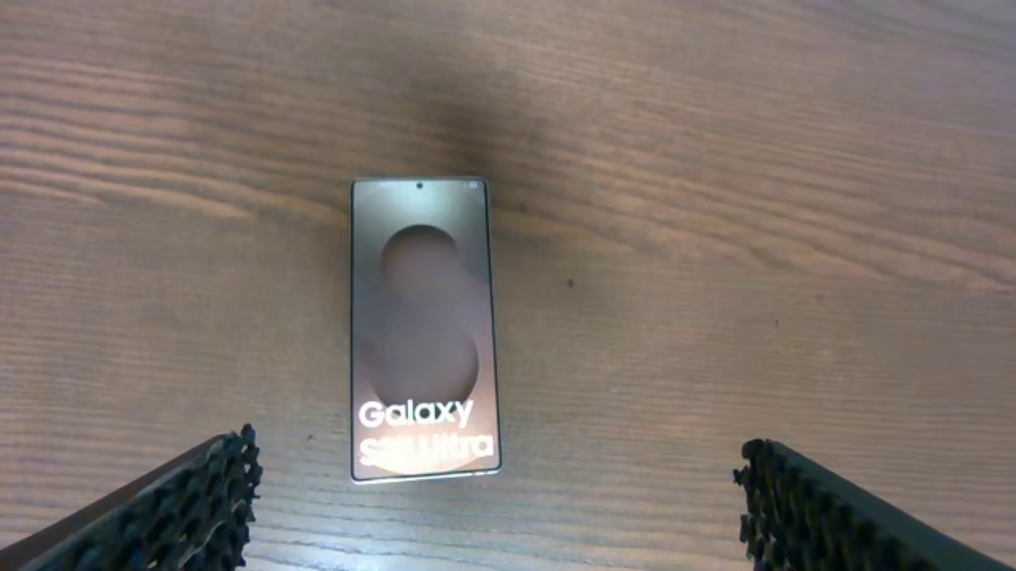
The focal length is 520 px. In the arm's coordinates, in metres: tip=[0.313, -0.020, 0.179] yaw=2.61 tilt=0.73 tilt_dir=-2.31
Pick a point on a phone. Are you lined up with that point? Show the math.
Phone: pixel (424, 421)
Spot straight below the gripper: (445, 438)
Gap right in the picture ~ -0.012 m
Gap up in the picture ~ 0.008 m
Picture right, in the arm's axes = (cos(yaw), sin(yaw)) = (cos(2.61), sin(2.61)) = (-0.862, 0.507)
Picture up, in the arm's axes = (-sin(yaw), cos(yaw)) = (-0.507, -0.862)
Move = gap right * picture right + gap up * picture up = -0.012 * (-0.862, 0.507) + 0.008 * (-0.507, -0.862) = (0.006, -0.013) m
New position = tip + move = (0.313, -0.020) + (0.006, -0.013) = (0.319, -0.033) m
Length of the move = sqrt(0.006**2 + (-0.013)**2) = 0.014 m
Lined up (within 0.02 m)? 0.014 < 0.02, so yes
